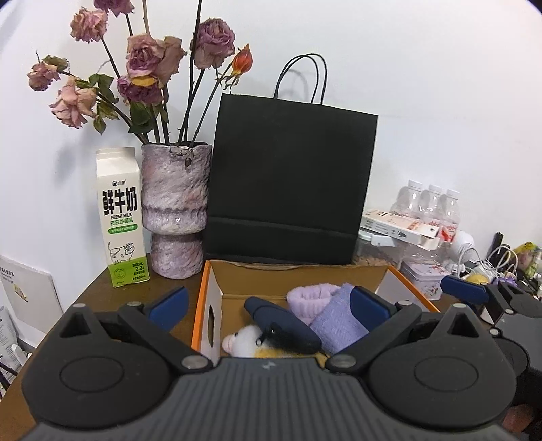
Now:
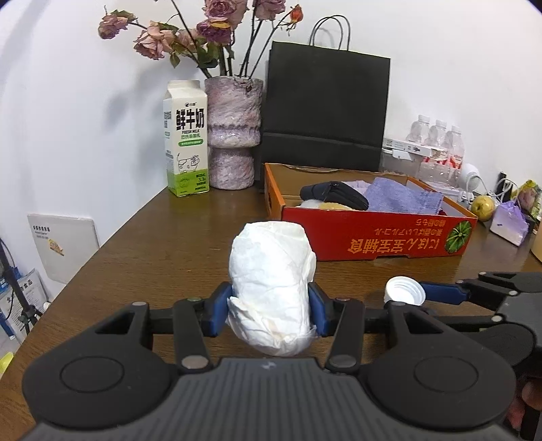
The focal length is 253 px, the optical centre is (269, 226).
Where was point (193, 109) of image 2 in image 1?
[122, 189]
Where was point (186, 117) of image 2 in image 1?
[115, 199]
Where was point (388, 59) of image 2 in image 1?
[374, 117]
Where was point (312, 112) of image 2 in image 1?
[269, 191]
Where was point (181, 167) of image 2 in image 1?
[114, 256]
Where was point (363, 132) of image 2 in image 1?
[335, 216]
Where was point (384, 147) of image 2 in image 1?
[362, 228]
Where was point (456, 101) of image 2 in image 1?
[454, 158]
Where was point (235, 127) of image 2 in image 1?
[173, 210]
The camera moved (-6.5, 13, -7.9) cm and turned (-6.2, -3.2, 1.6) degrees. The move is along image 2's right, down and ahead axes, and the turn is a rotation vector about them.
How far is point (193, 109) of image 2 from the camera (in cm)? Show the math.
In image 1: (122, 189)
Lens distortion: too large to triangulate
Estimated depth: about 42.1 cm
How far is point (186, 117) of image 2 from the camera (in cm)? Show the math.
In image 1: (115, 199)
Lens distortion: too large to triangulate
Estimated depth: about 42.0 cm
